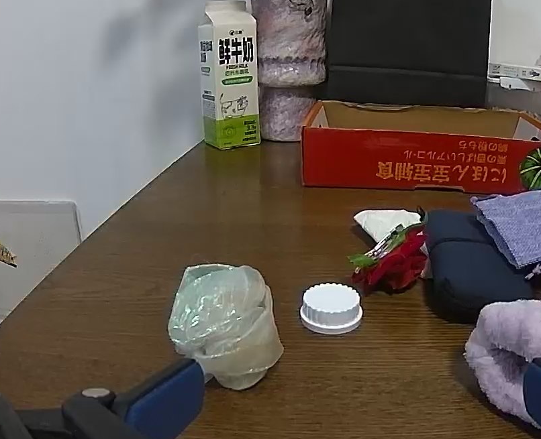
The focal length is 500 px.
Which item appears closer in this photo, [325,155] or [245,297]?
[245,297]

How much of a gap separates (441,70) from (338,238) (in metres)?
0.425

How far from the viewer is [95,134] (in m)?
1.000

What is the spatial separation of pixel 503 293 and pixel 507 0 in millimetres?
697

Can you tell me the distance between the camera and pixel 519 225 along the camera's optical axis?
0.339 m

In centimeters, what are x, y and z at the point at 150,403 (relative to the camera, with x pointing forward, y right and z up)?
(11.2, -3.0, -4.3)

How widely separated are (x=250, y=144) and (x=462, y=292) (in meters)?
0.549

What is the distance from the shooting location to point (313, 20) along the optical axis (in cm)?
74.2

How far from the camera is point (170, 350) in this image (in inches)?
11.99

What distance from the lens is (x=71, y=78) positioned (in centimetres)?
96.5

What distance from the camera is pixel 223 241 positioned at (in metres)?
0.457

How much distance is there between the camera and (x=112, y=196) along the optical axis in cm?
104.3

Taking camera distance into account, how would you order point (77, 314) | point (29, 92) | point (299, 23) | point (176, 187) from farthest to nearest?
point (29, 92) → point (299, 23) → point (176, 187) → point (77, 314)

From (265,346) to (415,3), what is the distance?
25.29 inches

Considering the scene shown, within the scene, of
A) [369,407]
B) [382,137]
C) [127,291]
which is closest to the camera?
[369,407]

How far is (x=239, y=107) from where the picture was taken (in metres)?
0.774

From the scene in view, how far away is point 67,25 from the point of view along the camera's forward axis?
0.926 m

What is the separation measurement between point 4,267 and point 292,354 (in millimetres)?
1118

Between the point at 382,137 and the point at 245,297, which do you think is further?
the point at 382,137

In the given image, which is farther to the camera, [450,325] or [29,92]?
[29,92]

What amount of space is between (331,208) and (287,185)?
9.5cm

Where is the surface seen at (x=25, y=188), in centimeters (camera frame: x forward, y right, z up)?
(107.8, -58.2, 7.5)

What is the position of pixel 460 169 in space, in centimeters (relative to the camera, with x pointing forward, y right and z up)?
(54.6, 21.7, 5.9)
